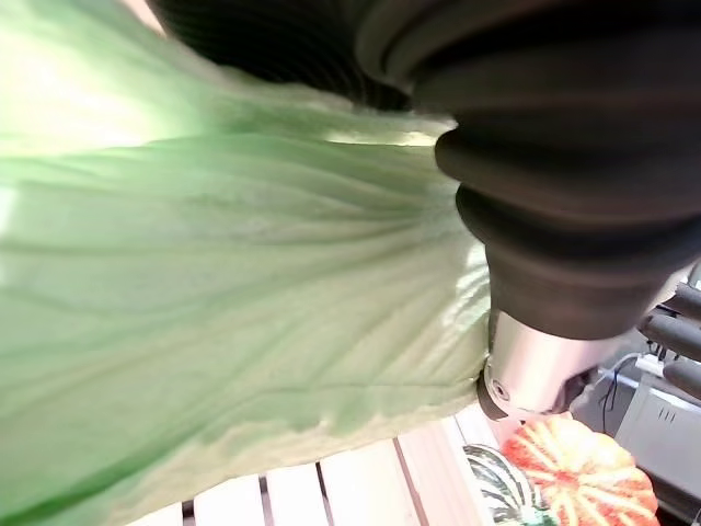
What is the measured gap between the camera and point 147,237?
3.21 inches

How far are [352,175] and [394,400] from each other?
6.9cm

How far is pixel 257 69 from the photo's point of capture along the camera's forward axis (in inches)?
3.72

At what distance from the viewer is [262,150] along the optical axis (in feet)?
0.310

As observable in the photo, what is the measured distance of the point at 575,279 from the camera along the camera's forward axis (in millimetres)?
64

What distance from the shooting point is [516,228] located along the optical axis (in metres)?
0.067

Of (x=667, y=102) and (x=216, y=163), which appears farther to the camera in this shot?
(x=216, y=163)

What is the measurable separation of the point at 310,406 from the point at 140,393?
0.133 ft

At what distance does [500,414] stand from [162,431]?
110mm

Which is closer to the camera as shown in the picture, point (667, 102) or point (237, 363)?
point (667, 102)

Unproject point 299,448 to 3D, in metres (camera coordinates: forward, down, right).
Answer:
(0.097, 0.046, -0.017)

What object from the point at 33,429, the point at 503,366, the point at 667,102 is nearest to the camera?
the point at 667,102

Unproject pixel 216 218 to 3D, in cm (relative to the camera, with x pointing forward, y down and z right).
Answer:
(8.8, -1.7, -3.6)

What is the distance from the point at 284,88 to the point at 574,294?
0.089m

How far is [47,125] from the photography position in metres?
0.082

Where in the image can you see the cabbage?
(218, 330)

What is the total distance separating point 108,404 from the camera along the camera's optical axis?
7.6 cm

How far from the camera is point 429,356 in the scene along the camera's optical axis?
4.20 inches
